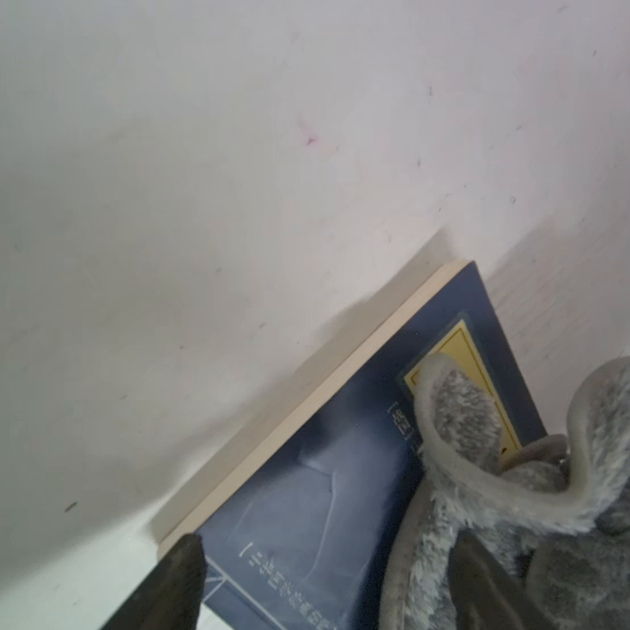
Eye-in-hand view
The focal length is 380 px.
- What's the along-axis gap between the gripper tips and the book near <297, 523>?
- Roughly 2.1 cm ahead of the tips.
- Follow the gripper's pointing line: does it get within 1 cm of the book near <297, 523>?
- no
